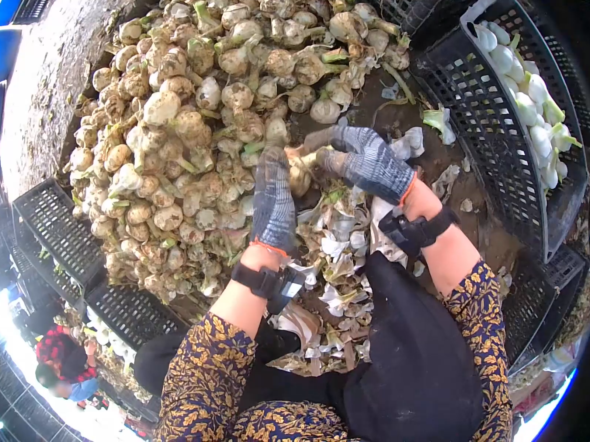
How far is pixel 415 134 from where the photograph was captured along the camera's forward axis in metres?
0.38

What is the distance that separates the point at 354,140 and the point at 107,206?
1.542ft

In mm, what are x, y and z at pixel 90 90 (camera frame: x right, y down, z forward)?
(-575, -393, 367)

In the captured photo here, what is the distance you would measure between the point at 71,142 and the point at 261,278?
786mm

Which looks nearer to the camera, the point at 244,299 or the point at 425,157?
the point at 244,299

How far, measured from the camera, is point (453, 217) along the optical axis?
21.6cm

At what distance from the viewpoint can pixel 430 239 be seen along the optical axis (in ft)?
0.76

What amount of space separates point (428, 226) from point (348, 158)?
120 mm

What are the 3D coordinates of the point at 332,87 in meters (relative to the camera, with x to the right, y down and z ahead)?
(0.071, -0.225, 0.335)

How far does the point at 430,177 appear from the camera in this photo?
41.7 centimetres

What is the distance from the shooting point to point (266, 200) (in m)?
0.26

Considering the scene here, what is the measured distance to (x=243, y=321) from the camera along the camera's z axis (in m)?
0.24

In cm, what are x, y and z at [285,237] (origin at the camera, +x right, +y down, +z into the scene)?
(-1.1, 2.0, 27.0)

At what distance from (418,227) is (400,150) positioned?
211mm

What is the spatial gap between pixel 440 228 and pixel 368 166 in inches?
4.32

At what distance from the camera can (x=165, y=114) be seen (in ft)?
0.90

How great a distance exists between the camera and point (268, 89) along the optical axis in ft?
1.05

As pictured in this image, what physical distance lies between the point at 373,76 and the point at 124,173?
1.632 ft

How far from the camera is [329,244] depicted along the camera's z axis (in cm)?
45.5
